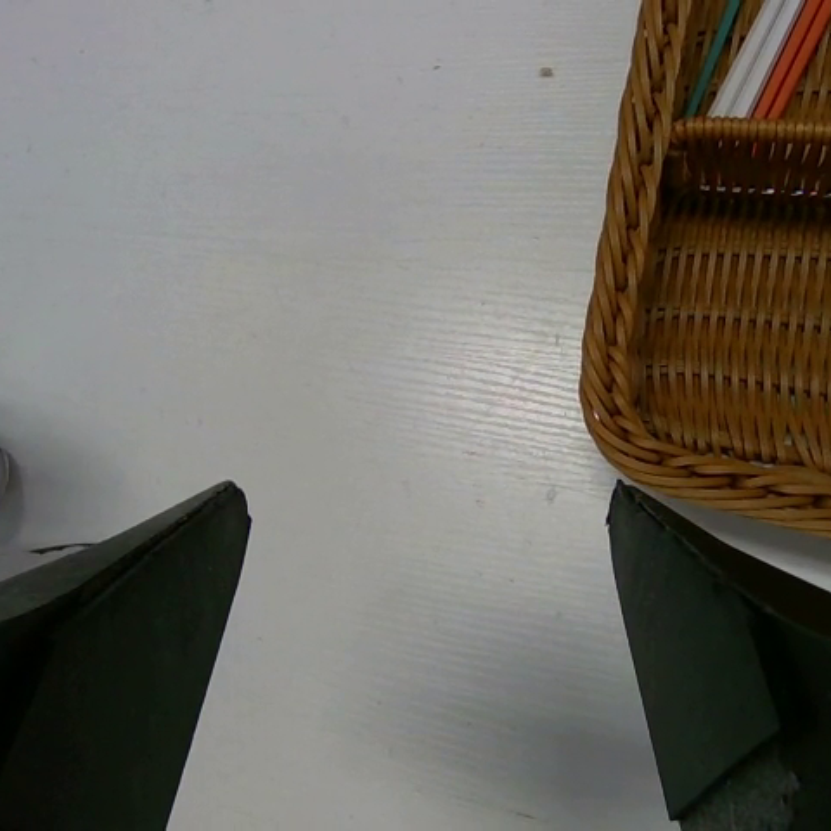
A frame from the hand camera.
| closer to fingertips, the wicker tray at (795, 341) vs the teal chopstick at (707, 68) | The wicker tray |
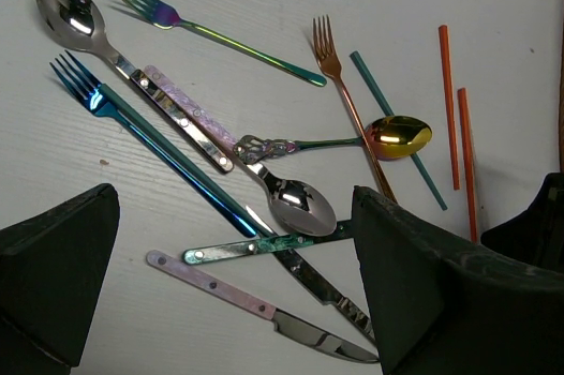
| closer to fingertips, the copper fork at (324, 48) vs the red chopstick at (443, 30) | The copper fork |
